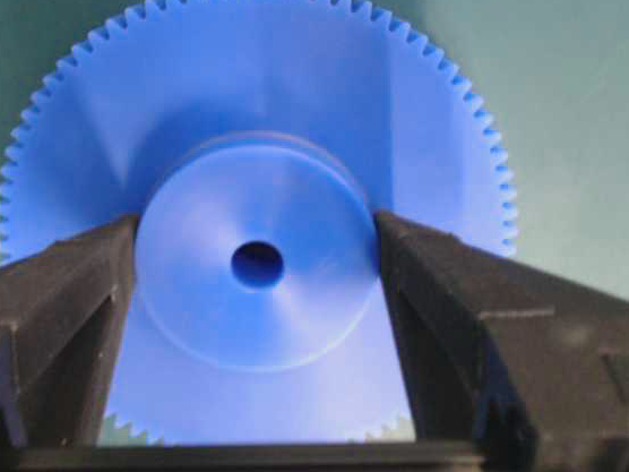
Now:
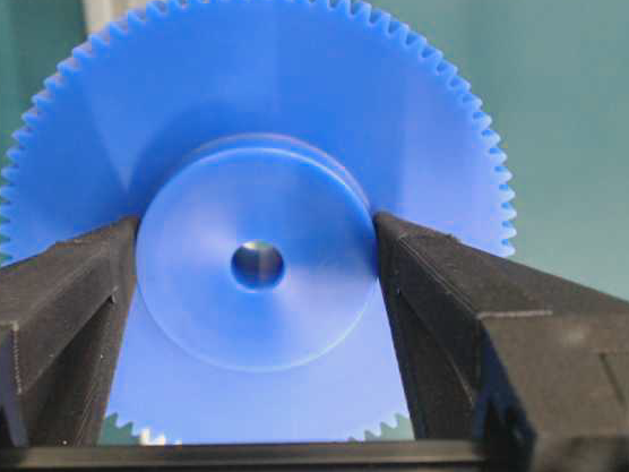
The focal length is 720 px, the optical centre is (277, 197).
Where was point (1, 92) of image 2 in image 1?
out of view
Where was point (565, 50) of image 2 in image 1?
out of view
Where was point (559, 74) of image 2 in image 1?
out of view
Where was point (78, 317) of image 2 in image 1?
on the gripper
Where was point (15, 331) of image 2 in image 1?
on the gripper
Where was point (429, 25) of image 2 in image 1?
out of view
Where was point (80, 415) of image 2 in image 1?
on the gripper
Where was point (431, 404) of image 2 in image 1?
on the gripper
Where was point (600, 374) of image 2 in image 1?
on the gripper
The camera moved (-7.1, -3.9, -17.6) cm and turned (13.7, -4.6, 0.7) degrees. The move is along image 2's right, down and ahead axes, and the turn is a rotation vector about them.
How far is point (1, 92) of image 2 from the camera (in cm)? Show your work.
Match in image 1: out of view, so can't triangulate
Depth: about 35.2 cm
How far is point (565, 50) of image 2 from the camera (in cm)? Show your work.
Match in image 1: out of view, so can't triangulate
Depth: about 33.6 cm
